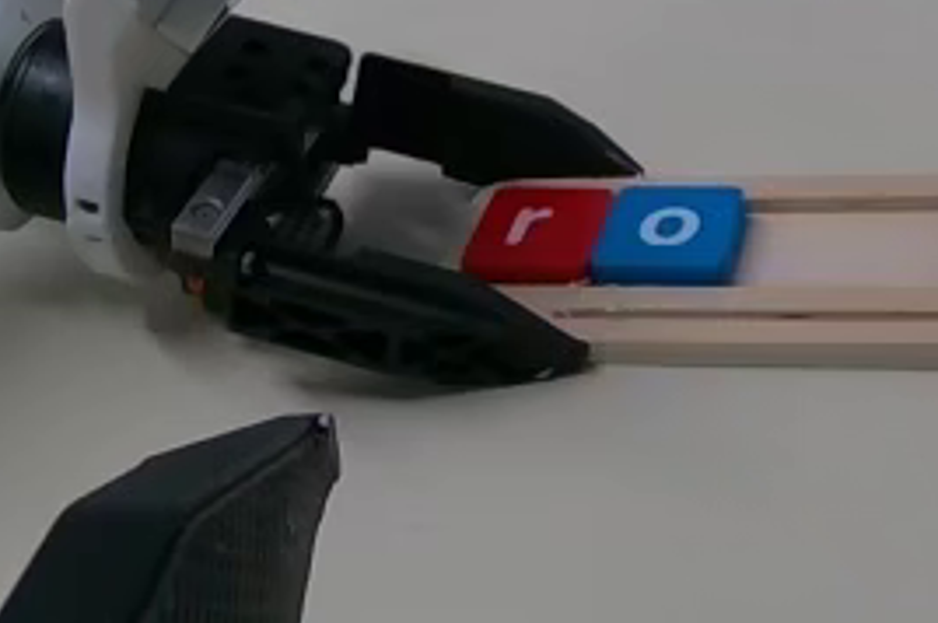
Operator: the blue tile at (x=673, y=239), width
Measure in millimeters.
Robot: Around 32 mm, I'd say.
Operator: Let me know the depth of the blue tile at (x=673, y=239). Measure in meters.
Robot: I'd estimate 0.315 m.
